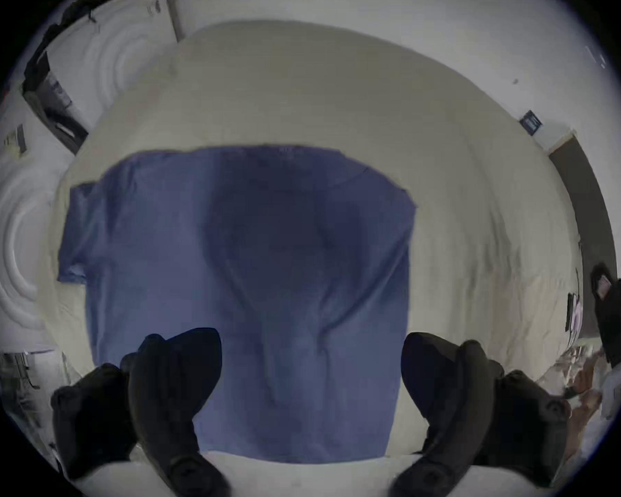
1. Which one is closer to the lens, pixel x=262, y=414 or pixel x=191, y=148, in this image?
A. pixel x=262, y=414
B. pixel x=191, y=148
A. pixel x=262, y=414
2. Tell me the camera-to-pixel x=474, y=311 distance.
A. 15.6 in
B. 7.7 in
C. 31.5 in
B. 7.7 in
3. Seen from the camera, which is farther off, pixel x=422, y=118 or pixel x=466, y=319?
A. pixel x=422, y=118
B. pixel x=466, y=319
A. pixel x=422, y=118
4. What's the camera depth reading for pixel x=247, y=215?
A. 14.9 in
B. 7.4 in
B. 7.4 in
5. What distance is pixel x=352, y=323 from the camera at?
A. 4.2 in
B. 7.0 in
B. 7.0 in
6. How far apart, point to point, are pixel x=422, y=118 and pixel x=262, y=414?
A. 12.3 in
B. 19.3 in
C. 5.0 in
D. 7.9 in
B. 19.3 in
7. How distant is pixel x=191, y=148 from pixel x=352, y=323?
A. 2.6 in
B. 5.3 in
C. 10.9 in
C. 10.9 in
